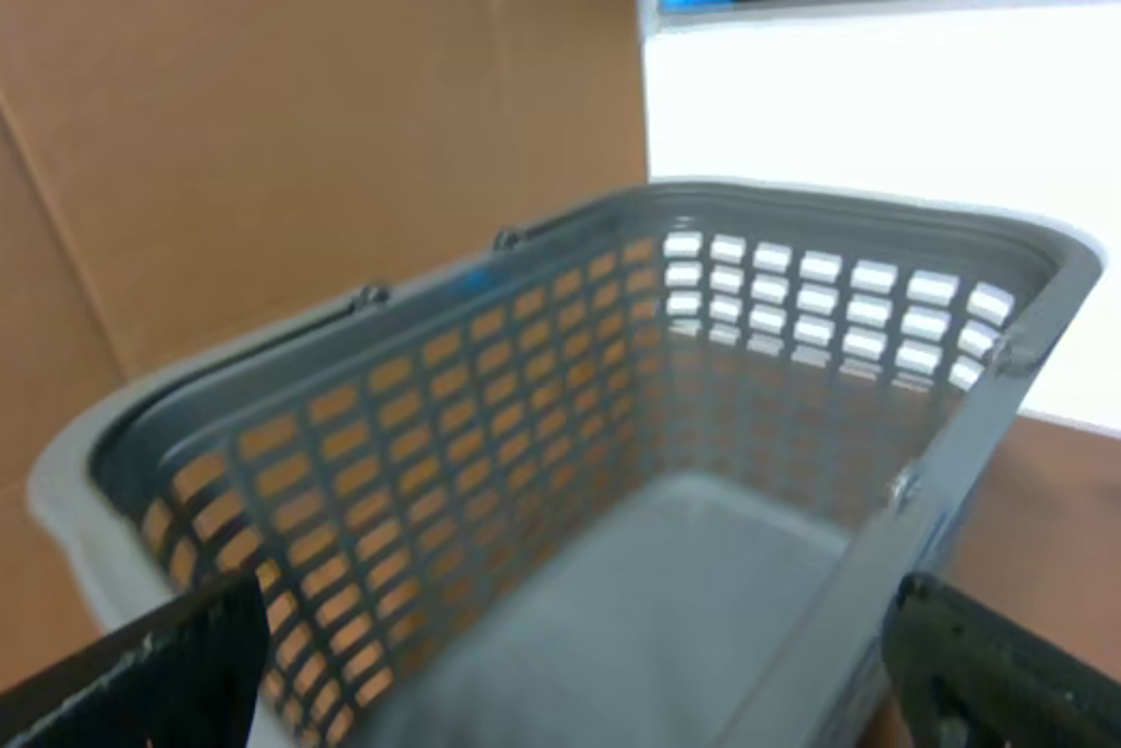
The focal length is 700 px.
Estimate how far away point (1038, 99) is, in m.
0.573
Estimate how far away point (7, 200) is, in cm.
38.0
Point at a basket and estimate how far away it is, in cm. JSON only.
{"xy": [581, 470], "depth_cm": 53.0}
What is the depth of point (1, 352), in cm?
39.4
